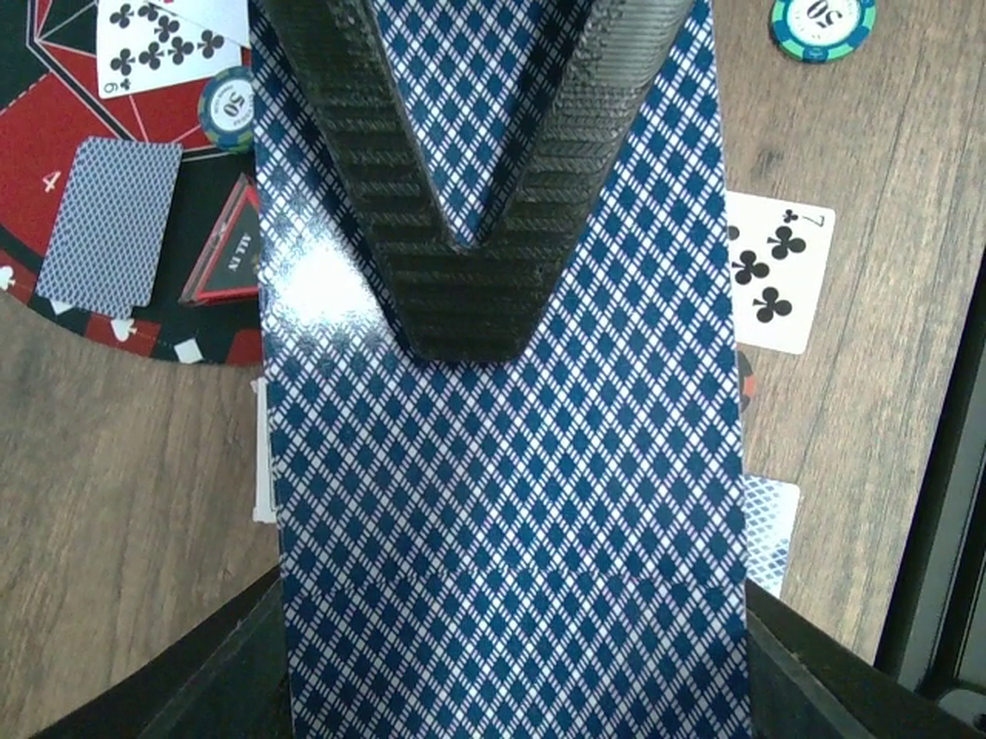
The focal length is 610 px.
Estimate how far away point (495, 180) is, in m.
0.07
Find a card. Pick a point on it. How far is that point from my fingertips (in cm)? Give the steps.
Where the fingertips would meet: at (503, 594), depth ≈ 9.5 cm
Card: at (778, 237), depth ≈ 24.8 cm
Ahead = object depth − fingertip depth = 24.8 − 9.5 = 15.3 cm
Right of the fingertips ≈ 11.5 cm
Down from the fingertips ≈ -9.1 cm
Total distance = √(ahead² + right² + down²) = √(15.3² + 11.5² + (-9.1)²) = 21.2 cm
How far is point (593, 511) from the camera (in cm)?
7.1
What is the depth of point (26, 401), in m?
0.32
